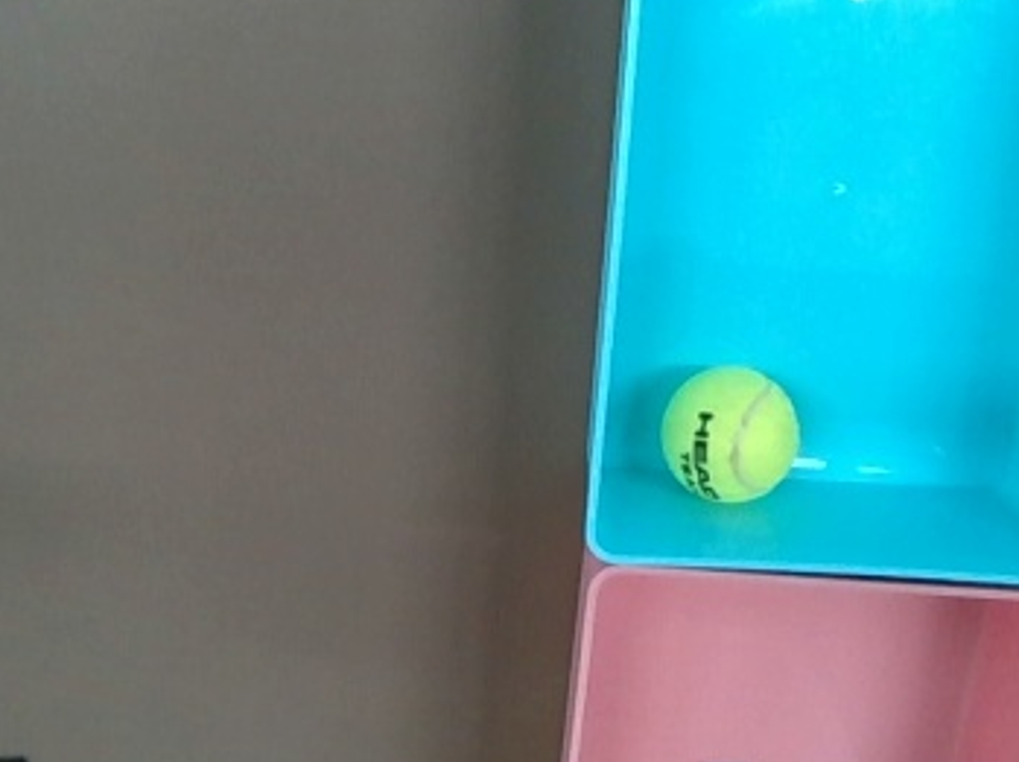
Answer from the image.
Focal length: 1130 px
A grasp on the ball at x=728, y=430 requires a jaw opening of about 0.066 m.
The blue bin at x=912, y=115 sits 0.549 m from the camera.
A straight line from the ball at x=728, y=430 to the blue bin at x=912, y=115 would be 0.179 m long.
